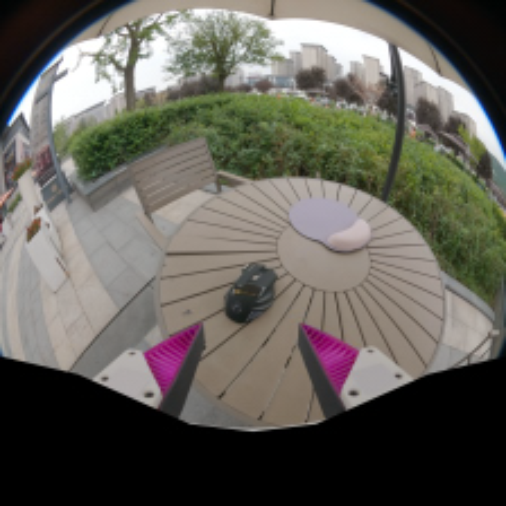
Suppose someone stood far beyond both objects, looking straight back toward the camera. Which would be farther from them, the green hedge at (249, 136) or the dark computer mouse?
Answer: the dark computer mouse
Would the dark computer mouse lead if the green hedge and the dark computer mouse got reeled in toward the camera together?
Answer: yes
